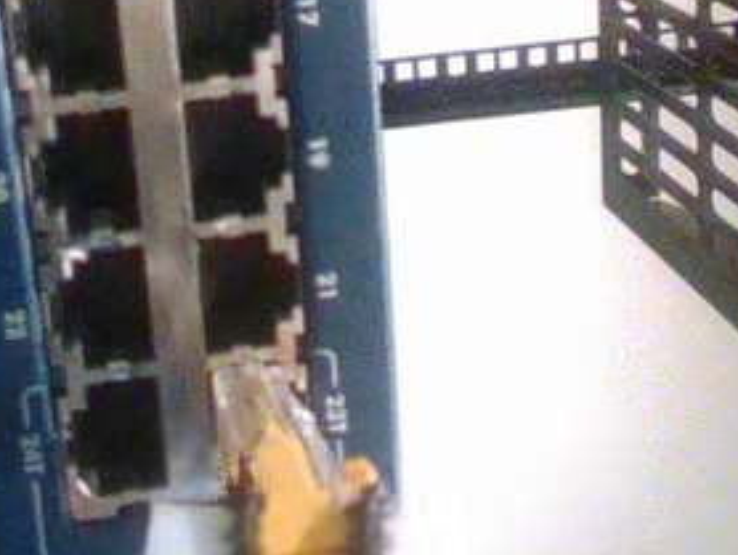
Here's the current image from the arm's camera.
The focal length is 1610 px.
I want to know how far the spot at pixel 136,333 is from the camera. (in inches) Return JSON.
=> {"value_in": 6.3}
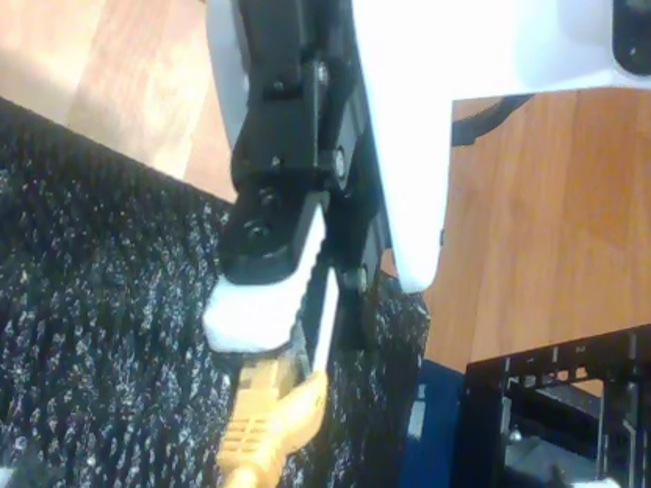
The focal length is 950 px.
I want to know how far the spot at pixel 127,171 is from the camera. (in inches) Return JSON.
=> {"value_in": 21.0}
